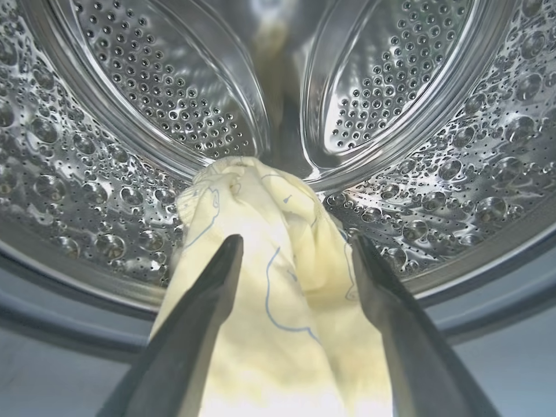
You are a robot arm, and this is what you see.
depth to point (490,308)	0.143 meters
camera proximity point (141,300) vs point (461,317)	Point (461,317)
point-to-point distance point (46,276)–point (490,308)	0.238 meters
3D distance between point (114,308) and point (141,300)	0.017 meters
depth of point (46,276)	0.154 meters
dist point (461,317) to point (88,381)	0.196 meters
